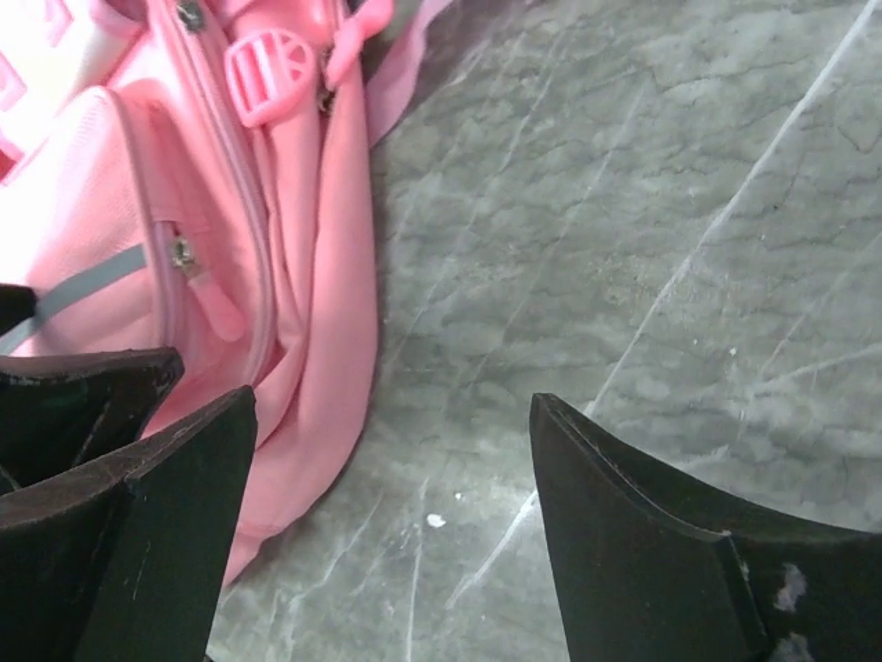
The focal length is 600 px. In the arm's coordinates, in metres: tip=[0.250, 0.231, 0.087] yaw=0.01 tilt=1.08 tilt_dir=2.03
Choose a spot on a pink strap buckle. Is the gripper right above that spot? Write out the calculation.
Pink strap buckle: pixel (270, 61)
Going straight down, the gripper lands at: (536, 390)
Gap right in the image ≈ -0.092 m
Gap up in the image ≈ 0.130 m
Image right, in the arm's axes = (cos(yaw), sin(yaw)) = (cos(0.01), sin(0.01)) = (1.000, 0.010)
Image up, in the arm's axes = (-sin(yaw), cos(yaw)) = (-0.010, 1.000)
Move = gap right * image right + gap up * image up = -0.092 * (1.000, 0.010) + 0.130 * (-0.010, 1.000) = (-0.093, 0.129) m
New position = tip + move = (0.250, 0.231) + (-0.093, 0.129) = (0.157, 0.360) m
Length of the move = sqrt((-0.093)^2 + 0.129^2) = 0.159 m
Lined up (within 0.02 m)? 0.159 >= 0.02, so no
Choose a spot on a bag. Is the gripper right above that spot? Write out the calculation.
Bag: pixel (108, 148)
Going straight down, the gripper lands at: (536, 390)
Gap right in the image ≈ -0.148 m
Gap up in the image ≈ 0.097 m
Image right, in the arm's axes = (cos(yaw), sin(yaw)) = (cos(0.01), sin(0.01)) = (1.000, 0.010)
Image up, in the arm's axes = (-sin(yaw), cos(yaw)) = (-0.010, 1.000)
Move = gap right * image right + gap up * image up = -0.148 * (1.000, 0.010) + 0.097 * (-0.010, 1.000) = (-0.149, 0.096) m
New position = tip + move = (0.250, 0.231) + (-0.149, 0.096) = (0.101, 0.327) m
Length of the move = sqrt((-0.149)^2 + 0.096^2) = 0.177 m
Lined up (within 0.02 m)? 0.177 >= 0.02, so no
